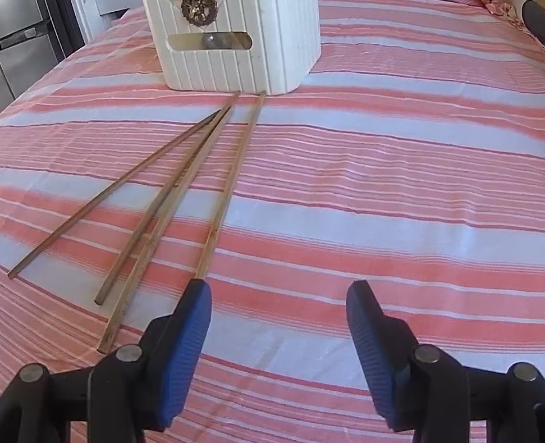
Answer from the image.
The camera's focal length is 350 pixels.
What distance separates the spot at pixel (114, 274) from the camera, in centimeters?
19.5
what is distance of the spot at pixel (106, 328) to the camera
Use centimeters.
16.9
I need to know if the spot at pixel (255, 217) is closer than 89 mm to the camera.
nope
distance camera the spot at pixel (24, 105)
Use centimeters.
41.7
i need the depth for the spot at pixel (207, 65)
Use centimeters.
31.0
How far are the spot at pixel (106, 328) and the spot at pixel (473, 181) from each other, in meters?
0.252
